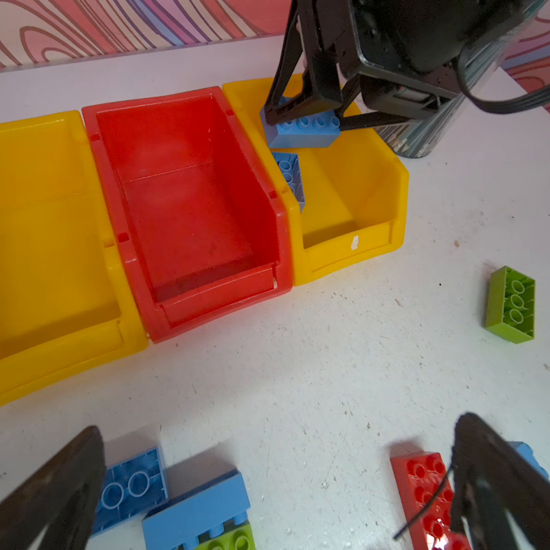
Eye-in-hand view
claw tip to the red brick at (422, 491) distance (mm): 46
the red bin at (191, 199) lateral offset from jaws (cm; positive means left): 6
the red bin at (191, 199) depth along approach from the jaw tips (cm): 25
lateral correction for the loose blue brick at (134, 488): left
